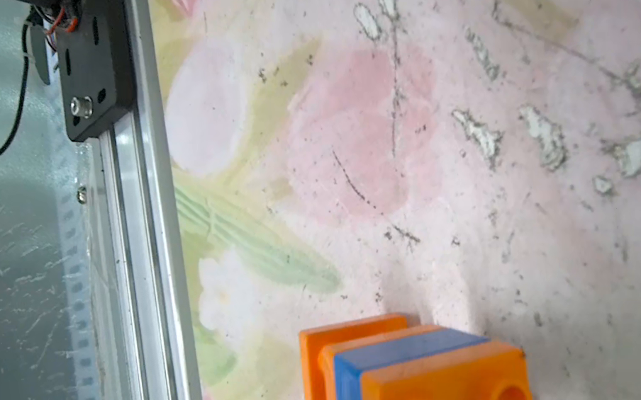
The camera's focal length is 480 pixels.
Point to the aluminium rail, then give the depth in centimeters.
<154, 275>, 27.2 centimetres
